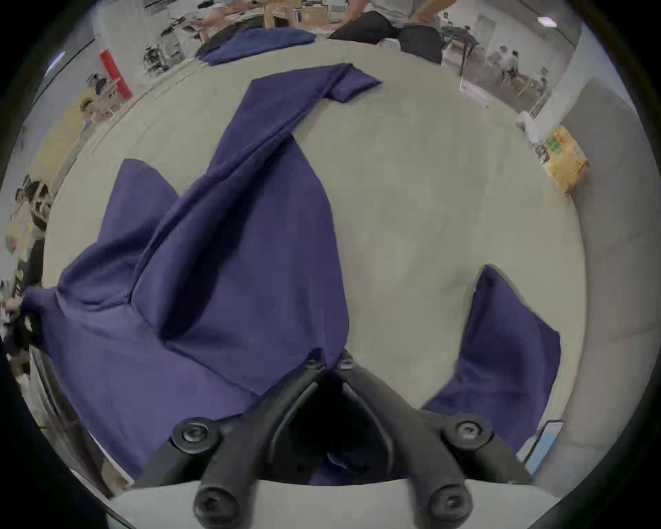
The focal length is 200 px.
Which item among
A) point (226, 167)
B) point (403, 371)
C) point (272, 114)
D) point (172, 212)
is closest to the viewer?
point (403, 371)

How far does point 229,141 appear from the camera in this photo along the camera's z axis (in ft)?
0.68

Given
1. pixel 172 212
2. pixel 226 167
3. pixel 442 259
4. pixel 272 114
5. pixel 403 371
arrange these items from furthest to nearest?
1. pixel 272 114
2. pixel 226 167
3. pixel 172 212
4. pixel 442 259
5. pixel 403 371

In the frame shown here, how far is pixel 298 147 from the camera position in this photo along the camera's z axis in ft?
0.59

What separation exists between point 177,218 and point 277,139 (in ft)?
0.49

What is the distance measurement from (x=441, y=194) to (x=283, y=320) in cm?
18.4

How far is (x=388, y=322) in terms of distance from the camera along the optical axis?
0.12m

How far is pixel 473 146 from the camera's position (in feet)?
0.60

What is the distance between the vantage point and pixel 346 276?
0.434 ft

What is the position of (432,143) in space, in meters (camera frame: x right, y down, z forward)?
(0.116, -0.139, 0.176)

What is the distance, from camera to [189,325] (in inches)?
6.34

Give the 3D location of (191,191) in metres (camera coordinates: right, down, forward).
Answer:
(-0.145, -0.077, 0.161)

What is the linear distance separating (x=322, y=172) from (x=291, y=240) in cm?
6.9

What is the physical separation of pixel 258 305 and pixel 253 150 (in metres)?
0.18

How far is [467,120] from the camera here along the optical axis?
0.21 m

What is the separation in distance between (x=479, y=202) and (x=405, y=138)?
0.10 m

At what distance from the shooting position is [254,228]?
188 millimetres

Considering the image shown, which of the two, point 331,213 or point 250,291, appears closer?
point 331,213

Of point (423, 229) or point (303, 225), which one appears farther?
point (303, 225)

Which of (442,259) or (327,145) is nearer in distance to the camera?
(442,259)

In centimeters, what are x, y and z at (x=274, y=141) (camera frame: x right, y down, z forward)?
(-7.0, -15.3, 20.5)

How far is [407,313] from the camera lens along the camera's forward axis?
12.6 centimetres

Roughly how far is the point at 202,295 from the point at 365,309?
0.515 ft
